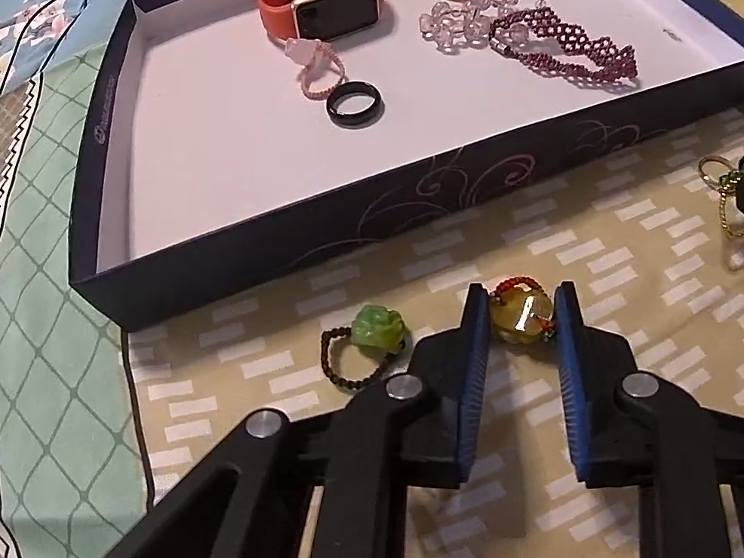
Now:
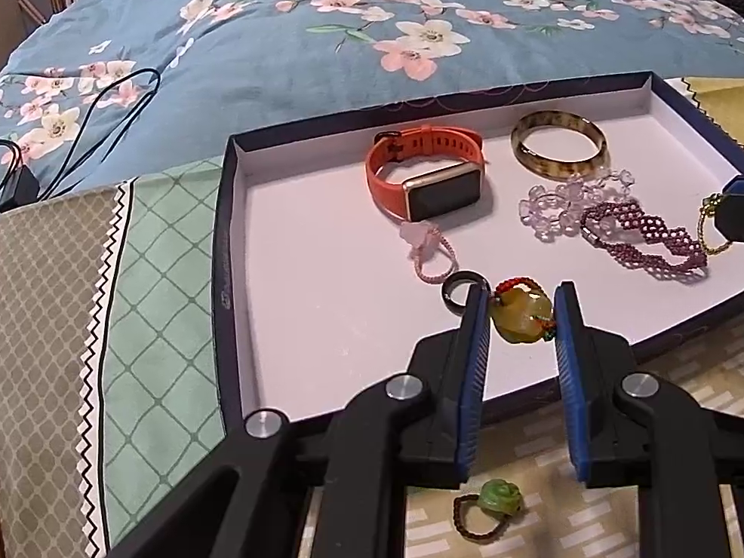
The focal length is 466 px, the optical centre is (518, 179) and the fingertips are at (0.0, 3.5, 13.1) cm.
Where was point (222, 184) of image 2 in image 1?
[115, 39]
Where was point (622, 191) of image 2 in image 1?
[537, 4]
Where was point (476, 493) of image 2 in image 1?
[348, 325]
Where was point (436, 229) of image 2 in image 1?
[327, 47]
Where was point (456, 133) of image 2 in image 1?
out of view
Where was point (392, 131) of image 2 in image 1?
out of view
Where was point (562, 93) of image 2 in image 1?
out of view
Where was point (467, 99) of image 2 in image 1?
out of view
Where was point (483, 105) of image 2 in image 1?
out of view
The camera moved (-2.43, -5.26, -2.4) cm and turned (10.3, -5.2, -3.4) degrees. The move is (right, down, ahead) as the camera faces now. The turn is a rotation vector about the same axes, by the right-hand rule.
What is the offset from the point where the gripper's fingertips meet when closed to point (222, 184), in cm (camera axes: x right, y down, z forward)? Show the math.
Same point in image 1: (115, 39)
Lens distortion: too large to triangulate
Depth by eye ≈ 20.3 cm
Right of the camera ≈ -15.1 cm
Down from the camera ≈ 0.2 cm
From the fingertips = (right, down, depth) - fingertips = (-15.1, 0.2, 20.3) - (0.0, 3.5, 13.1) = (-15.1, -3.3, 7.2) cm
Between the fingers? no
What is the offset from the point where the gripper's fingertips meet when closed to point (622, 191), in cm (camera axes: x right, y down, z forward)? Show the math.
Same point in image 1: (537, 4)
Lens distortion: too large to triangulate
Depth by eye ≈ 26.3 cm
Right of the camera = (x - centre x) × depth / focal length = (622 - 518) × 26.3 / 466 = 5.9 cm
Down from the camera = (y - centre y) × depth / focal length = (191 - 179) × 26.3 / 466 = 0.7 cm
From the fingertips = (right, down, depth) - fingertips = (5.9, 0.7, 26.3) - (0.0, 3.5, 13.1) = (5.9, -2.8, 13.2) cm
Between the fingers? no
